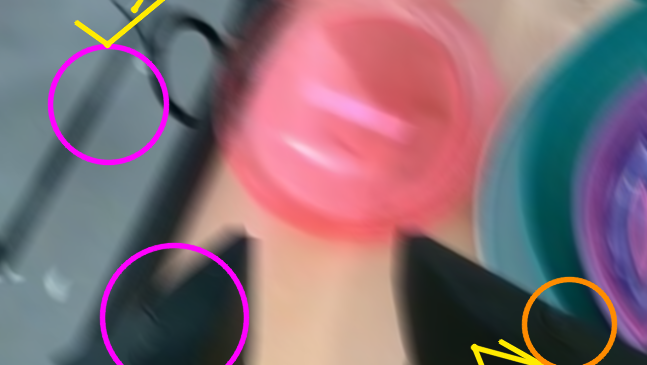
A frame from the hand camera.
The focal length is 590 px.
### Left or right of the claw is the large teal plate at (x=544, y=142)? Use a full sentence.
The large teal plate at (x=544, y=142) is positioned to the gripper's right.

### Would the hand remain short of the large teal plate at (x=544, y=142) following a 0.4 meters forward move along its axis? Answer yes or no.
No.

